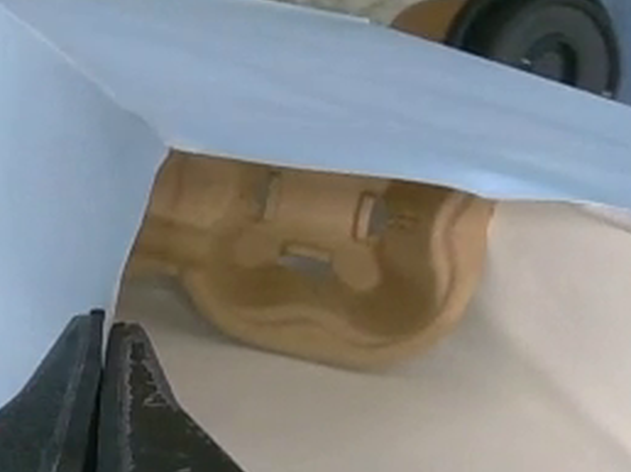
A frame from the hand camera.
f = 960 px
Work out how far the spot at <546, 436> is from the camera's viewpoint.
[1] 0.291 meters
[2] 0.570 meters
1
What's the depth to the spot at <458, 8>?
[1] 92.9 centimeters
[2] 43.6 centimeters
2
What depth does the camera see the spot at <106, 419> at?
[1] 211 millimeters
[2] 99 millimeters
2
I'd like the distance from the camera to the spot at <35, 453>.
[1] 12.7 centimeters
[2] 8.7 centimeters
2
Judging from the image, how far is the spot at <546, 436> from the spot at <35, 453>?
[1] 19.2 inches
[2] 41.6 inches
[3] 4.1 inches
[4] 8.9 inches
4
